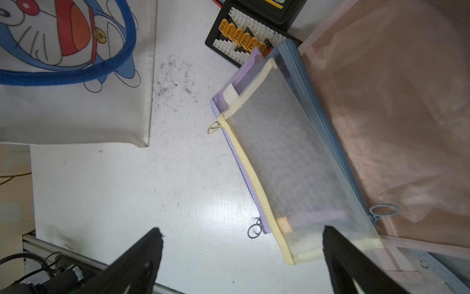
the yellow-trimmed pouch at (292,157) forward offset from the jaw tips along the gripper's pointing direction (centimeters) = 11.9
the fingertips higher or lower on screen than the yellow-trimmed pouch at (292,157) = lower
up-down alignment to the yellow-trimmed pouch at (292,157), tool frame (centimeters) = 2.0 down
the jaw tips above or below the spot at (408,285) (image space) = above
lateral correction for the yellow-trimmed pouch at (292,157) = right
